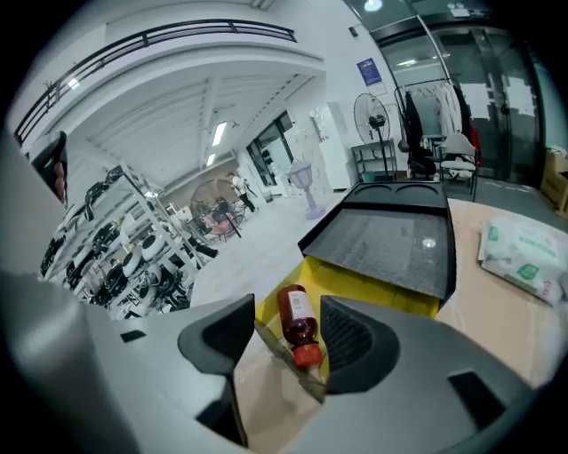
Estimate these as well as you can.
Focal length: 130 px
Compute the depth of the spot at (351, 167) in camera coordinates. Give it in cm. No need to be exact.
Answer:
Looks like 241 centimeters.
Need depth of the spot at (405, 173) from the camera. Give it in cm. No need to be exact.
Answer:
Around 195 centimeters.
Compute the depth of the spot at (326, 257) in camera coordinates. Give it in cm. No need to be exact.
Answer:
Around 19 centimeters.
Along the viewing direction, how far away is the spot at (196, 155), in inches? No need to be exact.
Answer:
I'd say 167 inches.
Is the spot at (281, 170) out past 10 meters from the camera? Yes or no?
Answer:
no
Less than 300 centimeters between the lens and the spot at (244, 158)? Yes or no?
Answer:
no
